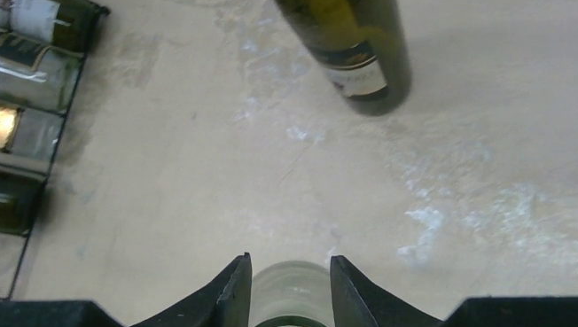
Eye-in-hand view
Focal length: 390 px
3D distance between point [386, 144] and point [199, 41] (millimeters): 280
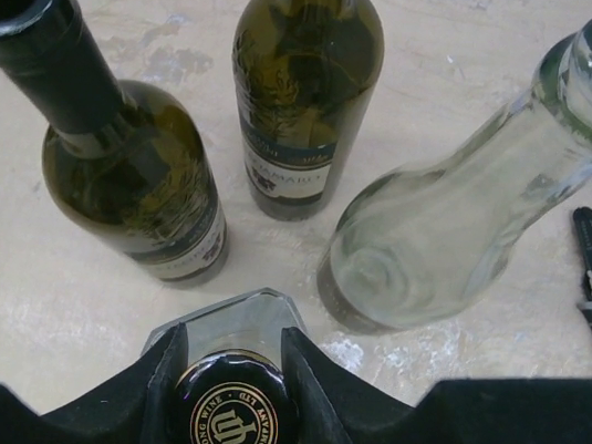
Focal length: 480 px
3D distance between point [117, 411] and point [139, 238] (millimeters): 154
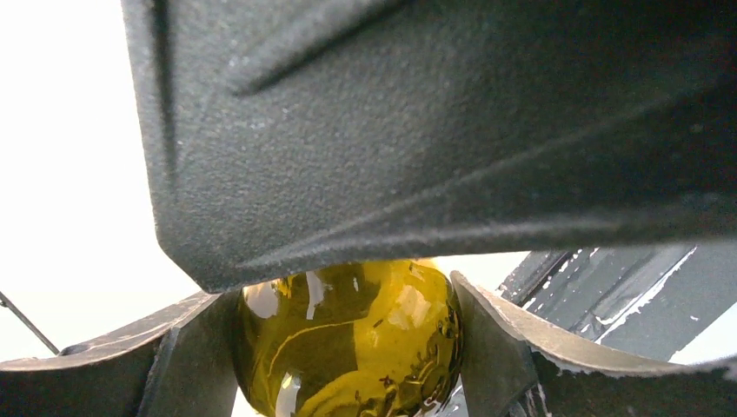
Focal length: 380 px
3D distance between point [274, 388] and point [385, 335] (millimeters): 33
